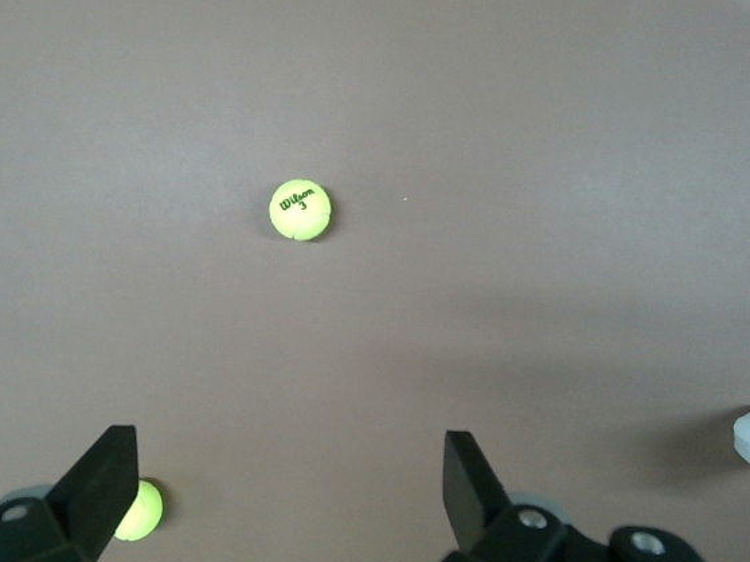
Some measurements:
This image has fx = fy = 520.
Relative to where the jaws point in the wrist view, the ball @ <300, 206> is 9 cm up.
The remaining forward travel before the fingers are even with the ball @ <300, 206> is 41 cm.
